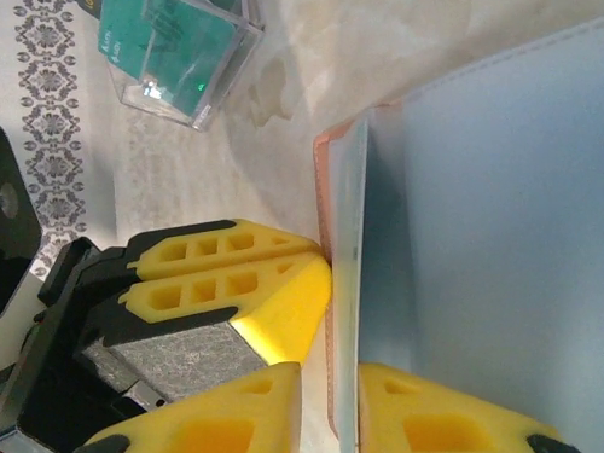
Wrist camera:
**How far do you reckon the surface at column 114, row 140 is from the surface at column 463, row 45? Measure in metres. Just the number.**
0.594

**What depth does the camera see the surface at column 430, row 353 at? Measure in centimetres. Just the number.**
12.4

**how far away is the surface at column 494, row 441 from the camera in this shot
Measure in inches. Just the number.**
2.5

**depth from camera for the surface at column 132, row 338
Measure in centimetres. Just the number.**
13.4

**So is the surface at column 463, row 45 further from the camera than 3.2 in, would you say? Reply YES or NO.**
YES

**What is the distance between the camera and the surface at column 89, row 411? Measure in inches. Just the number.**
5.6

